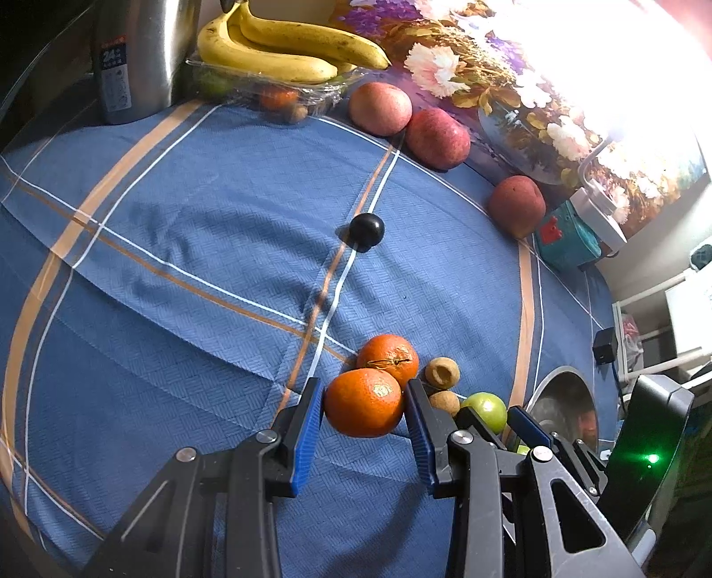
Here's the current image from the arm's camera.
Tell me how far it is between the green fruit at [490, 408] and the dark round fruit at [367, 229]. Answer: About 16.7 centimeters.
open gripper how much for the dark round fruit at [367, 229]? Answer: 2.7 centimeters, roughly.
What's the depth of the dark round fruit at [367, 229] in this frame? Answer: Estimated at 20.2 centimeters.
